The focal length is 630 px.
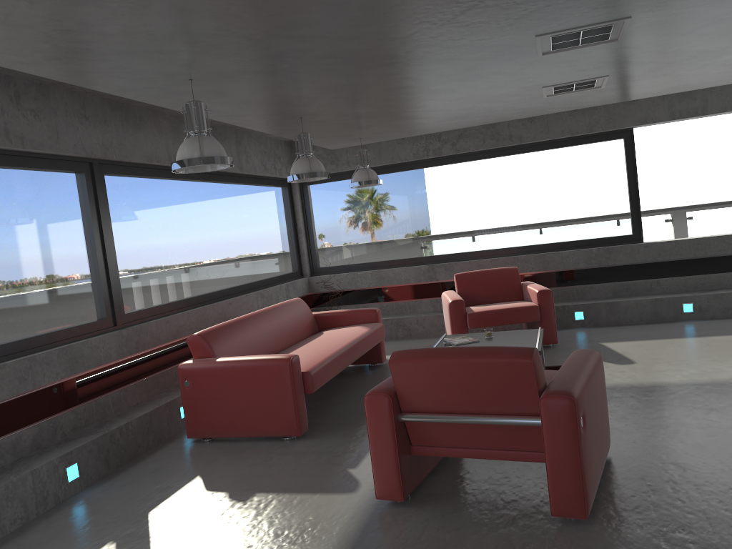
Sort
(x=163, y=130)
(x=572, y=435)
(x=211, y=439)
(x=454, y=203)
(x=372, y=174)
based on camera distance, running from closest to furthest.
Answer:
(x=572, y=435)
(x=211, y=439)
(x=163, y=130)
(x=372, y=174)
(x=454, y=203)

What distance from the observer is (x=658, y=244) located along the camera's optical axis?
8113 millimetres

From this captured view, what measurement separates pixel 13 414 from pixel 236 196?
420 cm

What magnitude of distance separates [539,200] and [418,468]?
18.9ft

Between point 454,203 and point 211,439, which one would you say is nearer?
point 211,439

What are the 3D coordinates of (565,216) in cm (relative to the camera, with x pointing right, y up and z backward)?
(270, 79, -859)

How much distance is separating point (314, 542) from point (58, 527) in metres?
1.71

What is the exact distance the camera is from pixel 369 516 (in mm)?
3500

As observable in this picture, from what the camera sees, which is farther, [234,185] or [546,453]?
[234,185]

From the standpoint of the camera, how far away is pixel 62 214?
16.9 ft

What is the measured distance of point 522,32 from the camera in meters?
3.84

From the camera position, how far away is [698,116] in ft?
25.9

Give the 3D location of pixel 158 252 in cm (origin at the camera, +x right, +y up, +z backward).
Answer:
(-207, 22, -633)

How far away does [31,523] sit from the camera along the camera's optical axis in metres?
3.97

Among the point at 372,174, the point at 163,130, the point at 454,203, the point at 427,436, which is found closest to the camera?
the point at 427,436

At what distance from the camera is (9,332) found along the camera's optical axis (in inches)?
180

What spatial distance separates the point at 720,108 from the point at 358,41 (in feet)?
19.9

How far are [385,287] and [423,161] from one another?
189 cm

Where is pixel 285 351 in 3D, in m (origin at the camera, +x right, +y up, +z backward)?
(-0.78, -0.75, -6.18)

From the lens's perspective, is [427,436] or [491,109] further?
[491,109]

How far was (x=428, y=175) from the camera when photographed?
9.07 metres

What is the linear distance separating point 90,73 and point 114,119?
2.17 meters

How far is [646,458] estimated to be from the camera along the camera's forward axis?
12.5 feet
